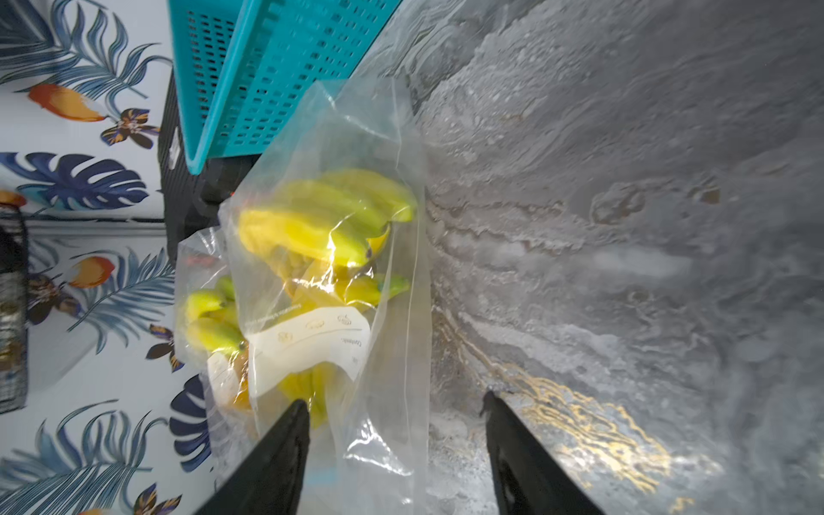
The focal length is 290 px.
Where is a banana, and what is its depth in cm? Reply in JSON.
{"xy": [204, 301], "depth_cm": 36.9}
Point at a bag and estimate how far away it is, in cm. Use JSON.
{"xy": [322, 217], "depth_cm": 17.5}
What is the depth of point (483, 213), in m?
0.18
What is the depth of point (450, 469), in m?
0.21
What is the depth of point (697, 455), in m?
0.12
